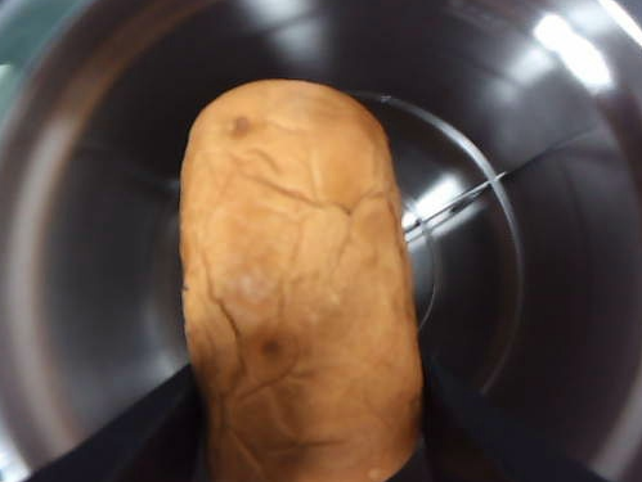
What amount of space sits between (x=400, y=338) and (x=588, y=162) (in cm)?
7.5

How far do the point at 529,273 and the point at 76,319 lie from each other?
123 millimetres

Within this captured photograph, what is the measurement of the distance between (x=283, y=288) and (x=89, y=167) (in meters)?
0.07

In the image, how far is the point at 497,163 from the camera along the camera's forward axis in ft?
0.56

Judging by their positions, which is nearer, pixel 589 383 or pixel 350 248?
pixel 350 248

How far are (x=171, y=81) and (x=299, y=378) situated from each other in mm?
87

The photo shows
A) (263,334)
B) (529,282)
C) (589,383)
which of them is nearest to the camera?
(263,334)

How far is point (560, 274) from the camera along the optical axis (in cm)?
15.9

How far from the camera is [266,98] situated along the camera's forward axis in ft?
0.36

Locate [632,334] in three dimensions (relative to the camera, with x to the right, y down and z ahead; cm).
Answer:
(7.1, 2.2, 13.5)

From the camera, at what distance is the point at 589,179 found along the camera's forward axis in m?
0.15

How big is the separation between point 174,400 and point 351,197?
0.05 meters

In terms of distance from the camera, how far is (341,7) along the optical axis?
0.489ft

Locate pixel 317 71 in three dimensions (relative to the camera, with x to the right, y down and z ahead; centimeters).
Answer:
(-0.1, -4.8, 16.3)

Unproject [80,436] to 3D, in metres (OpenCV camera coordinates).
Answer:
(-0.052, 0.042, 0.125)

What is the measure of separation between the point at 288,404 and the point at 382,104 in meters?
0.10

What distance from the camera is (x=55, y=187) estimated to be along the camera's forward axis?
0.14 meters

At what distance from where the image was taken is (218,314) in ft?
0.33

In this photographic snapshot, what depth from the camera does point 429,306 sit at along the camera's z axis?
0.18 metres

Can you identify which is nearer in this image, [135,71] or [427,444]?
[427,444]

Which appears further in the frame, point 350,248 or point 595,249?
point 595,249

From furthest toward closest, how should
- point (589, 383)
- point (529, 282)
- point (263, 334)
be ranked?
point (529, 282)
point (589, 383)
point (263, 334)

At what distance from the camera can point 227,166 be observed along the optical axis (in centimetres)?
10.4
